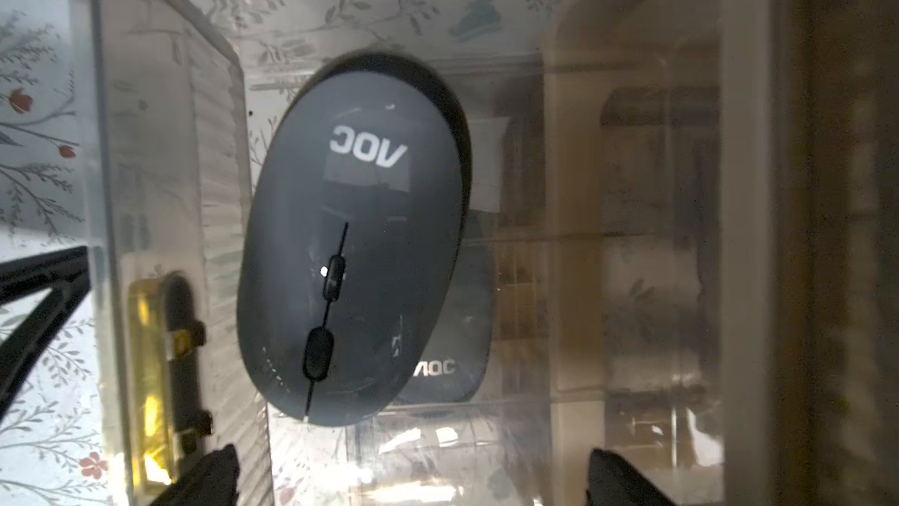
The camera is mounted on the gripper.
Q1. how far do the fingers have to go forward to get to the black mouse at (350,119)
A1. 5 centimeters

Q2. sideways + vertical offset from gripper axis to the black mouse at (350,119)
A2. left: 2 centimeters, up: 7 centimeters

